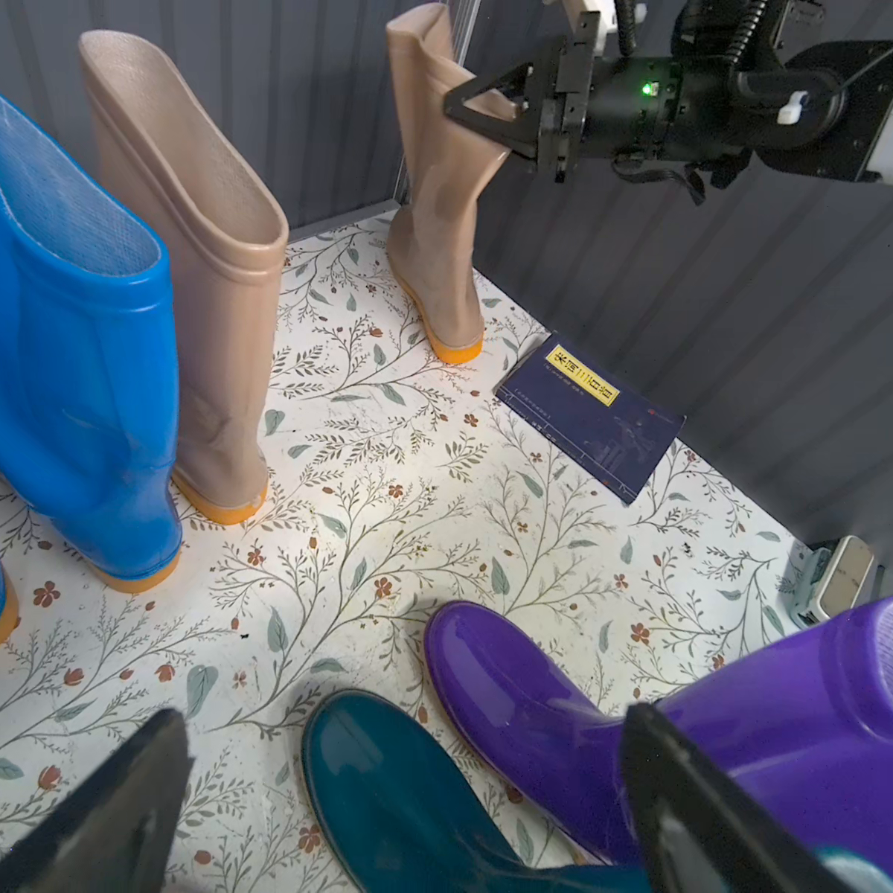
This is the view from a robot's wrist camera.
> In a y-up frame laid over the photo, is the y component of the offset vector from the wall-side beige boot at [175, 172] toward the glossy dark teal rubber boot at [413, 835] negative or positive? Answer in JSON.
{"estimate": "negative"}
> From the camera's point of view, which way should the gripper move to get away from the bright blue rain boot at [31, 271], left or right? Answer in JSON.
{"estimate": "right"}
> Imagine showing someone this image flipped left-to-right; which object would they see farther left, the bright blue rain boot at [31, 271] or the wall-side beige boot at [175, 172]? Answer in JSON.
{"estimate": "the wall-side beige boot"}
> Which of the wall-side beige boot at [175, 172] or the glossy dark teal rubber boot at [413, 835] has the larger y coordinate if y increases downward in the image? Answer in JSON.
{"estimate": "the glossy dark teal rubber boot"}
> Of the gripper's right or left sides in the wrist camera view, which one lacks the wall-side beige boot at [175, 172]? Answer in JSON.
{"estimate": "right"}
